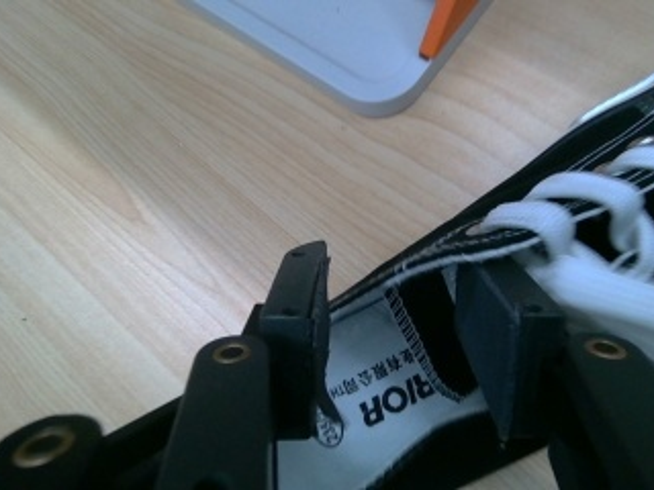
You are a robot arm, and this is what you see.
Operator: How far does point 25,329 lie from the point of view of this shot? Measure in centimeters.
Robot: About 20.7 cm
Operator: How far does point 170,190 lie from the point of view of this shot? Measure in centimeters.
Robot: About 20.7 cm
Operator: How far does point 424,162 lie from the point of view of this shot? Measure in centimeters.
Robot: About 18.5 cm
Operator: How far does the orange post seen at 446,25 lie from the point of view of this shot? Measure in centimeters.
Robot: About 16.9 cm
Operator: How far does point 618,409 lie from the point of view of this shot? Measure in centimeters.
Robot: About 5.4 cm
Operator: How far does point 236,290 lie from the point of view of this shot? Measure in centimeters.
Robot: About 19.1 cm
